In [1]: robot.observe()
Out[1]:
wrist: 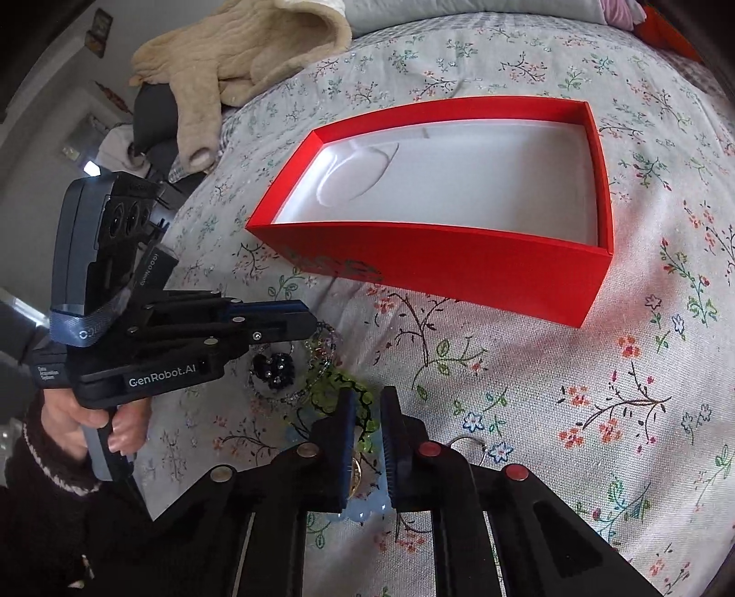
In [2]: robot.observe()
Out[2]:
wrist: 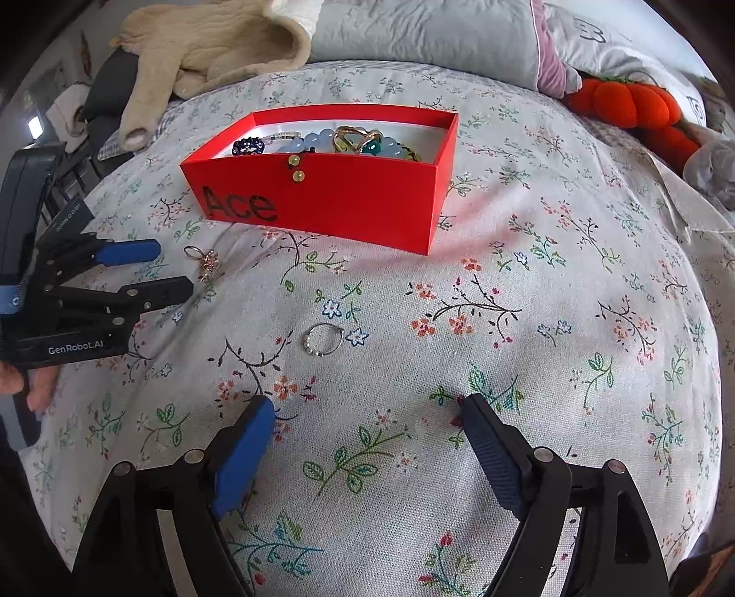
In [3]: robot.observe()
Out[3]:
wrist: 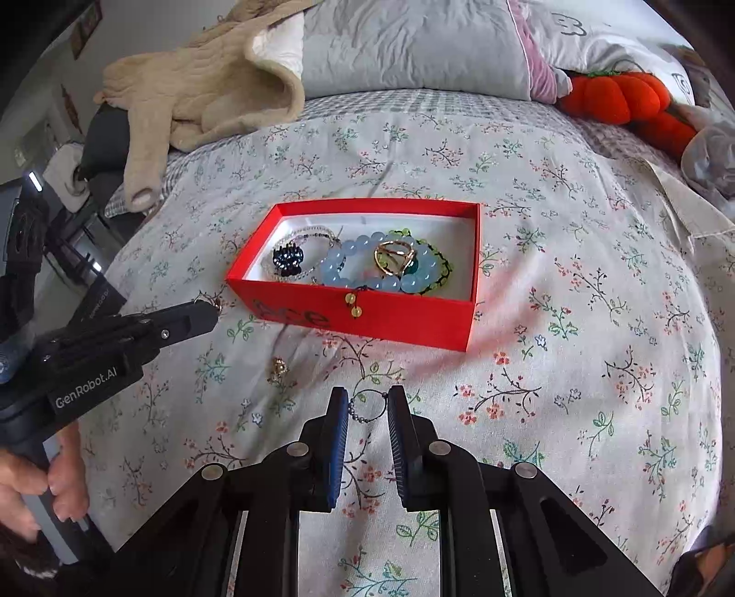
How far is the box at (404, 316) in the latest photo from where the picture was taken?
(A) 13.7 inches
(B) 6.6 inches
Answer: (B) 6.6 inches
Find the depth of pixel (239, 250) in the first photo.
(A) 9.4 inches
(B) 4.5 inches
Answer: (A) 9.4 inches
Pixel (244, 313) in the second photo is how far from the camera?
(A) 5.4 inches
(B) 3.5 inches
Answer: (A) 5.4 inches
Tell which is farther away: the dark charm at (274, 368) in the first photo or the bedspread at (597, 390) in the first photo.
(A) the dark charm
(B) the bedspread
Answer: (A) the dark charm
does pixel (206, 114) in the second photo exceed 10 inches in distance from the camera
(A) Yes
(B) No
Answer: (A) Yes
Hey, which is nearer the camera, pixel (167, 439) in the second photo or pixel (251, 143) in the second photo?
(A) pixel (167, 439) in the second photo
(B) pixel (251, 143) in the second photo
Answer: (A) pixel (167, 439) in the second photo
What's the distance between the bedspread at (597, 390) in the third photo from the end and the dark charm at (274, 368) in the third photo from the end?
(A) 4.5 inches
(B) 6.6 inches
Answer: (B) 6.6 inches
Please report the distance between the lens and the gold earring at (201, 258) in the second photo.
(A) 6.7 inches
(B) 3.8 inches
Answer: (A) 6.7 inches
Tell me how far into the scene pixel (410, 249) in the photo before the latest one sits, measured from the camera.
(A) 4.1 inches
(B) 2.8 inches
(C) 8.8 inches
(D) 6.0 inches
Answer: (D) 6.0 inches
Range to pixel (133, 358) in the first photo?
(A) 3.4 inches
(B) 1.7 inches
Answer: (A) 3.4 inches
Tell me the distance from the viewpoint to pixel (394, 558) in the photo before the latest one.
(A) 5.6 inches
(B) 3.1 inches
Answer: (B) 3.1 inches
